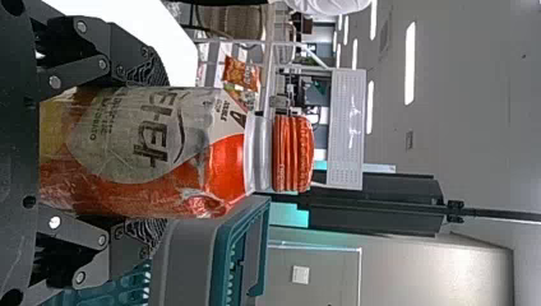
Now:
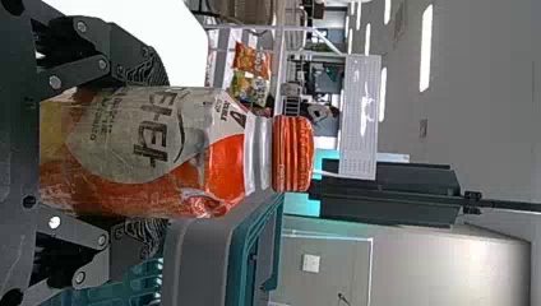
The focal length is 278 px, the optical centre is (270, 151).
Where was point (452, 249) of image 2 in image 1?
[437, 258]
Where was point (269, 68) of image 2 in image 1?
[259, 81]
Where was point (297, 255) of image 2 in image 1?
[287, 267]
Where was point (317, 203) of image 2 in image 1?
[305, 213]
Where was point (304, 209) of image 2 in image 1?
[293, 220]
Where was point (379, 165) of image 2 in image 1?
[365, 175]
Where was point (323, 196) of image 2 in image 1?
[311, 207]
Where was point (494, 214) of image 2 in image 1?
[476, 223]
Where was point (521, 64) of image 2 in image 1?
[497, 79]
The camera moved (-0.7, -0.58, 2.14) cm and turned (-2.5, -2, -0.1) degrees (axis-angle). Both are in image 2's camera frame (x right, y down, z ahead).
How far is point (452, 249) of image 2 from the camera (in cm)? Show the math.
Match in image 1: (437, 258)
Lens distortion: small
Without the rotation = (437, 258) rotated by (2.5, 2, 0.1) degrees = (448, 247)
Parallax in x = 448 − 452 = -4 px, too small to triangulate
Depth ≈ 203.9 cm
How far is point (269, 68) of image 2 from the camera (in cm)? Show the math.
Match in image 1: (259, 81)
Lens distortion: small
Without the rotation = (259, 81) rotated by (2.5, 2, 0.1) degrees = (269, 68)
Parallax in x = 269 − 269 = 0 px, too small to triangulate
Depth ≈ 161.8 cm
